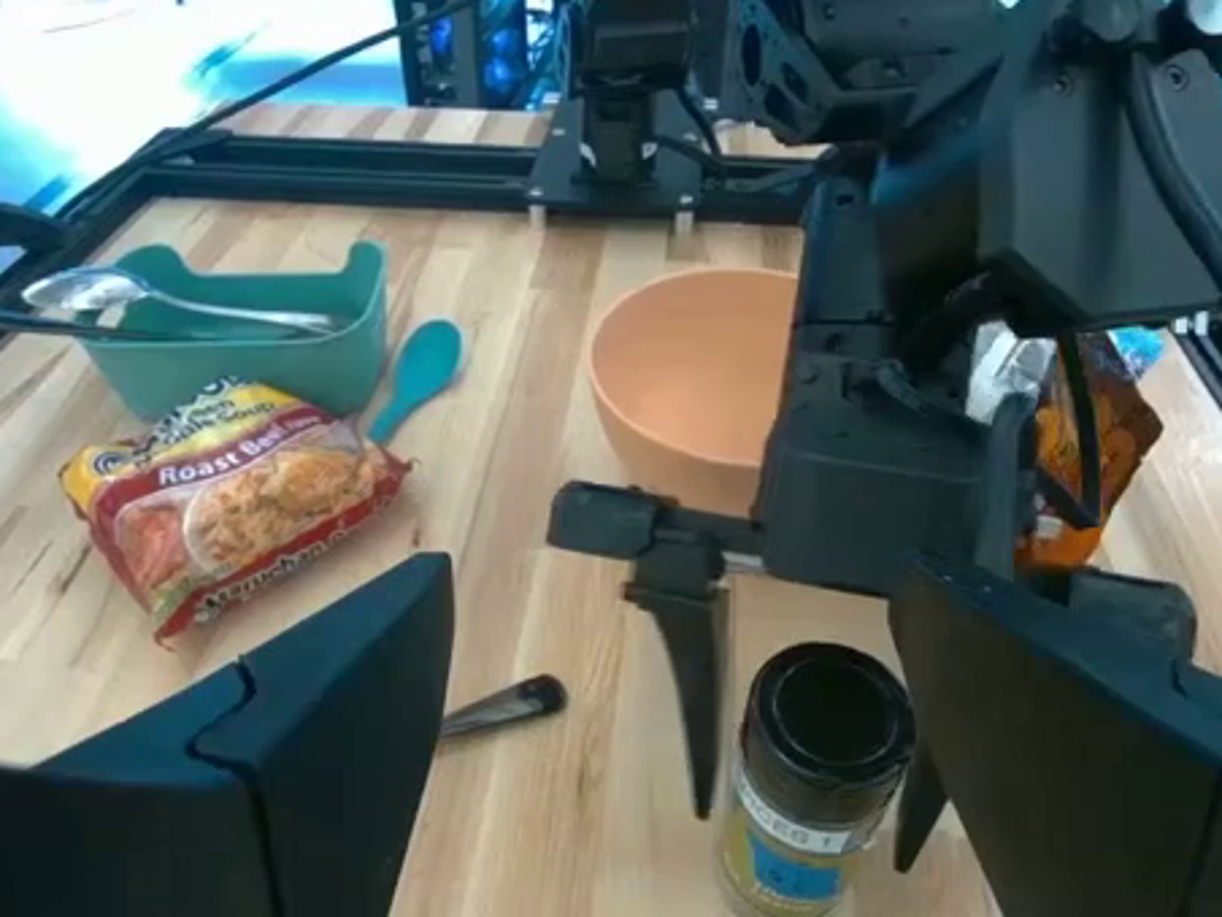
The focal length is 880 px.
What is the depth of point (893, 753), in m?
0.222
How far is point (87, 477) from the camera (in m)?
0.384
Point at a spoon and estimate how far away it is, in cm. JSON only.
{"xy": [85, 293], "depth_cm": 46.6}
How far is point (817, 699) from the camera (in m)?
0.233
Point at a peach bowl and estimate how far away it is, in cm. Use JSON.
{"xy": [690, 380], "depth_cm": 45.7}
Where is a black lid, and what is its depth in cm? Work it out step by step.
Location: (820, 715)
Edge pixels: (827, 645), (827, 823)
Size in pixels = 823 - 645 = 178 px
Real size ≈ 4.6 cm
Depth = focal length * real size / size in pixels = 880 * 4.6 / 178 = 22.7 cm
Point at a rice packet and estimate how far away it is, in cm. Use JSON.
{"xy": [239, 496], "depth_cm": 37.2}
